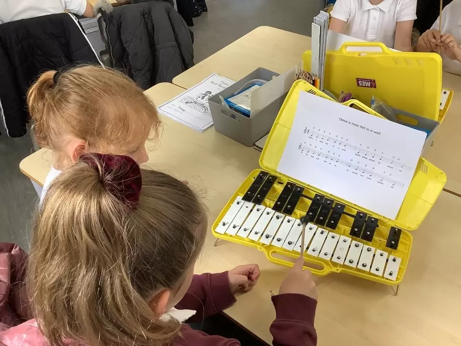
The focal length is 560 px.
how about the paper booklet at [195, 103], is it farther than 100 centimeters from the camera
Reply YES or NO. YES.
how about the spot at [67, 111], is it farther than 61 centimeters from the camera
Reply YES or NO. YES.
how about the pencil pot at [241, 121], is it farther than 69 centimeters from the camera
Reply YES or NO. YES.
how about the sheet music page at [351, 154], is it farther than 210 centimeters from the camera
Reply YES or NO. NO.
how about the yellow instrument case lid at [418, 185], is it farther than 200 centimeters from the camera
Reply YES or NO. NO.
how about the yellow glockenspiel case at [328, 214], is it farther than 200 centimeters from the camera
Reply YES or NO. NO.
